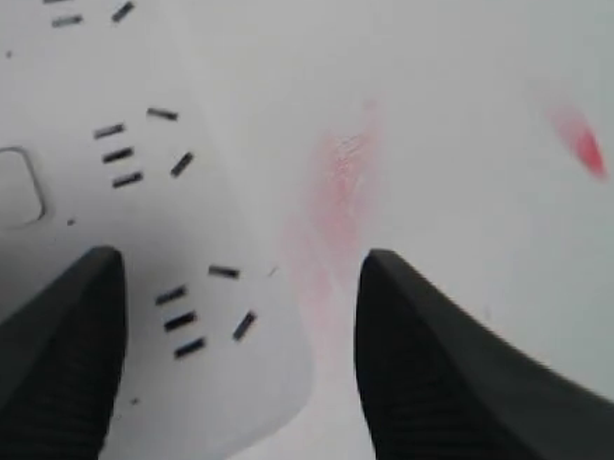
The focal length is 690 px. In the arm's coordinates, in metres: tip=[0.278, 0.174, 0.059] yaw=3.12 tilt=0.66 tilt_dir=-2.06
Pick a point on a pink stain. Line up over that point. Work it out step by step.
Pink stain: at (342, 170)
Spot straight below the gripper: (174, 324)
Gap right in the picture ≈ 0.064 m
Gap up in the picture ≈ 0.047 m
Picture right, in the arm's axes = (cos(yaw), sin(yaw)) = (cos(3.12), sin(3.12)) = (-1.000, 0.022)
Picture up, in the arm's axes = (-sin(yaw), cos(yaw)) = (-0.022, -1.000)
Move = gap right × picture right + gap up × picture up = 0.064 × (-1.000, 0.022) + 0.047 × (-0.022, -1.000) = (-0.065, -0.046) m
Target = tip + move = (0.278, 0.174) + (-0.065, -0.046) = (0.213, 0.128) m
Distance to move = √((-0.065)² + (-0.046)²) = 0.080 m
Already lined up (within 0.02 m)? 0.080 ≥ 0.02, so no
